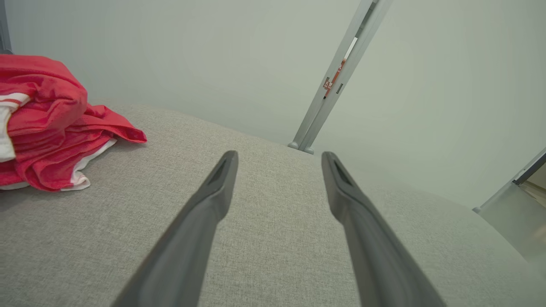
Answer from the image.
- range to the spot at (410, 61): 641 millimetres
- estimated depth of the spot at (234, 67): 644 millimetres
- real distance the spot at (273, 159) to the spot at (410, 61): 579 millimetres
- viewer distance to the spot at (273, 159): 388 millimetres
